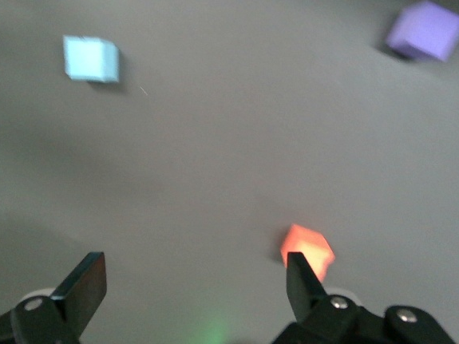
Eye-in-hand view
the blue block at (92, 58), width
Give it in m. 0.086 m
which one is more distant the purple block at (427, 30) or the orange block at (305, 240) the orange block
